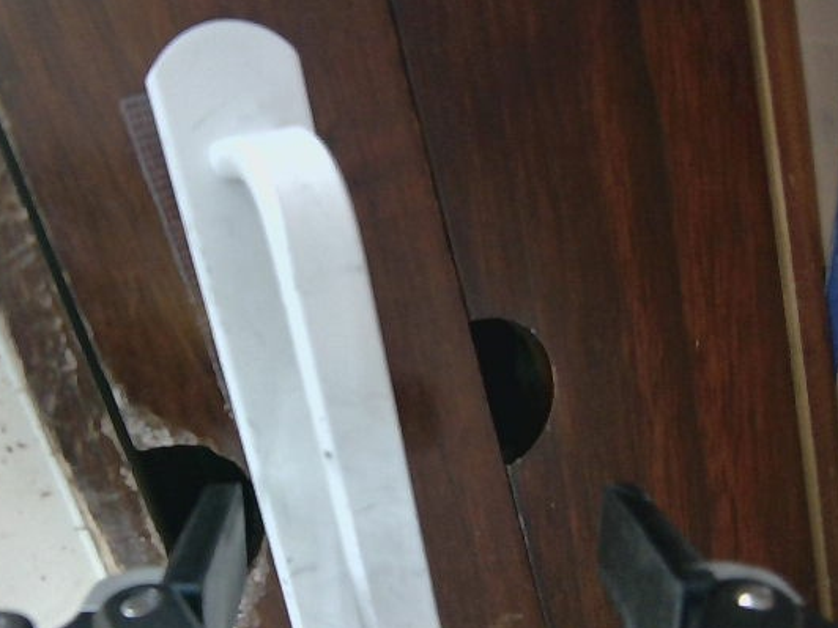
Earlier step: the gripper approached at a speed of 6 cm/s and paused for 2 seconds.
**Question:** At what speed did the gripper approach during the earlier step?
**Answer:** The gripper approached at a speed of 6 cm/s.

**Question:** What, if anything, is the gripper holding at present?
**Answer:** The gripper does not appear to be holding anything, as its fingers are apart.

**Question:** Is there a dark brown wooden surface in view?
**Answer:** Yes, there is.

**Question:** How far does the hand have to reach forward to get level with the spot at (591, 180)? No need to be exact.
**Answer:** 3 cm

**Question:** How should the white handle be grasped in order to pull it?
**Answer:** Close the fingers across its raised bar.

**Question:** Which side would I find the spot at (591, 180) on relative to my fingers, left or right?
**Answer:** right

